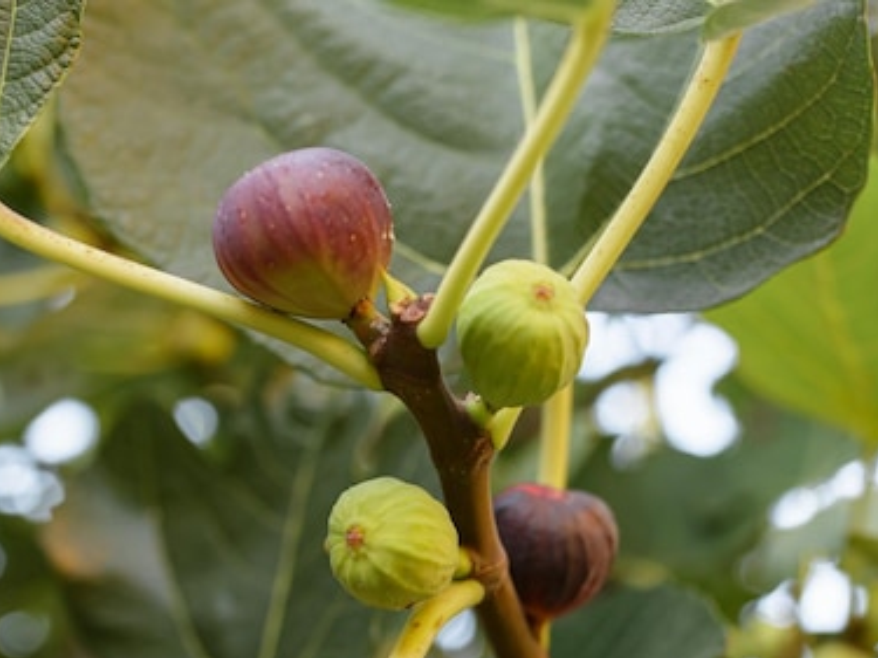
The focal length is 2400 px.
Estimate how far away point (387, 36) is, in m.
0.700
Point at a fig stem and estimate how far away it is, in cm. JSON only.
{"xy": [167, 286], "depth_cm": 55.3}
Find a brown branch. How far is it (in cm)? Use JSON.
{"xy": [476, 530], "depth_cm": 56.6}
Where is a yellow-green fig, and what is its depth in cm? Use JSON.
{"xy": [520, 333], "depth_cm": 52.1}
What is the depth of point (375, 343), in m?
0.545
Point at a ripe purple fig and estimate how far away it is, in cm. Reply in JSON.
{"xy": [305, 232], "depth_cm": 53.4}
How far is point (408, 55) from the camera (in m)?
0.699
